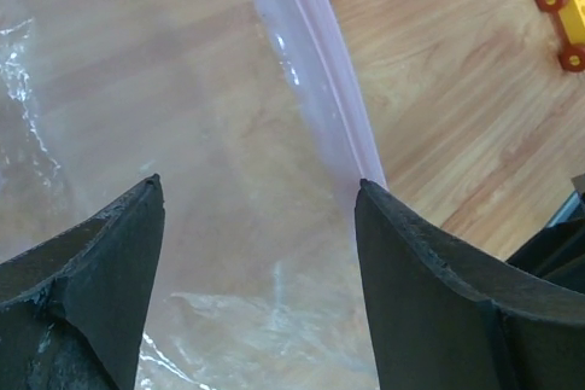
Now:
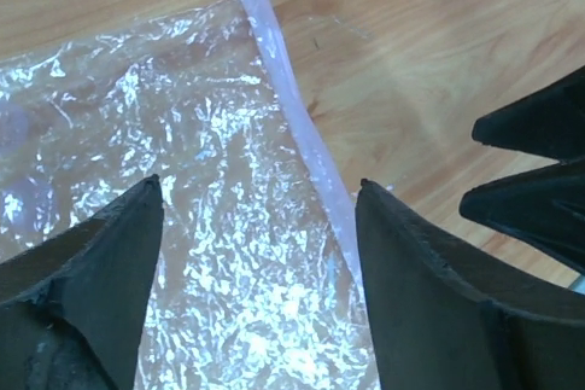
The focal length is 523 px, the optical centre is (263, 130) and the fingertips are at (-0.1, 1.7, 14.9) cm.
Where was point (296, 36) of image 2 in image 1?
[243, 42]
